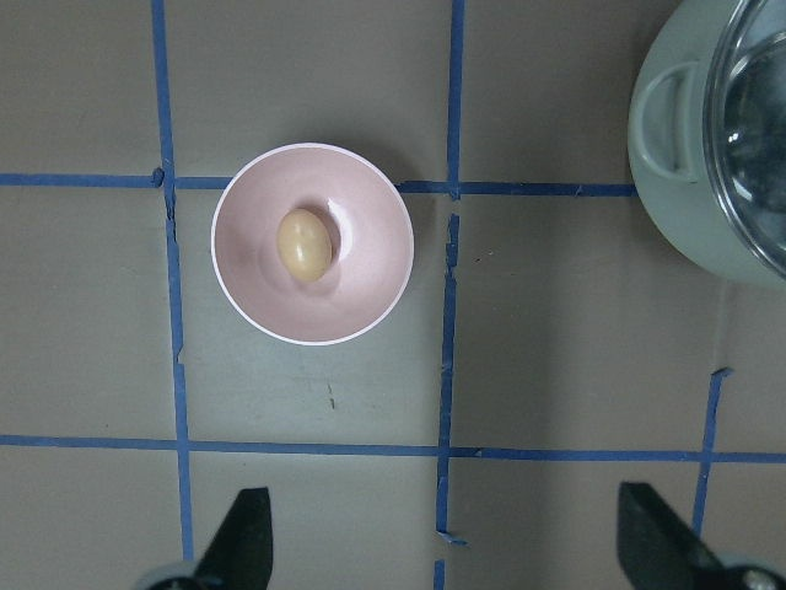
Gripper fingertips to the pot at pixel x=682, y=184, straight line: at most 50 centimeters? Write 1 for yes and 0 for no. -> 1
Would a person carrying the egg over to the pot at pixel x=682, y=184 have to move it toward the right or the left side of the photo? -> Right
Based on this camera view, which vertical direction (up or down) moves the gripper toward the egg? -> Up
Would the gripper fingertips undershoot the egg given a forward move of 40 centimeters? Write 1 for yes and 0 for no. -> 0
